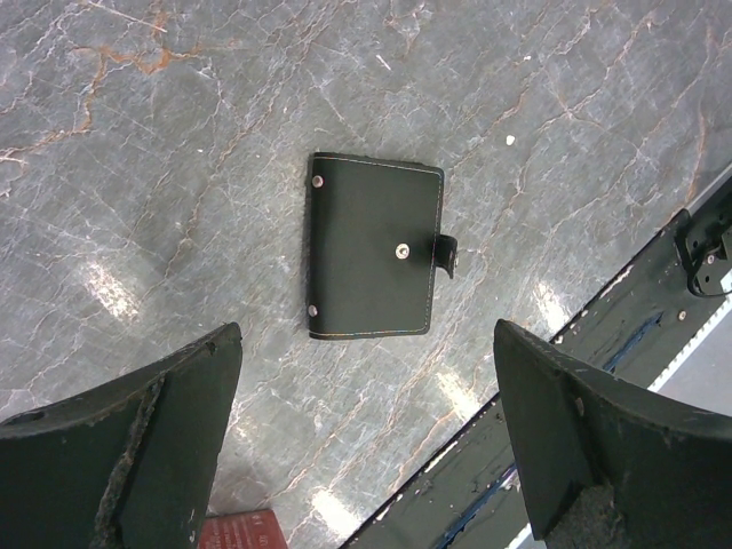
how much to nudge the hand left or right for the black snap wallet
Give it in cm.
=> For the black snap wallet: 0.7 cm to the right.
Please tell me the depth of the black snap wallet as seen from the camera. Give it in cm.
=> It's 26.4 cm away.
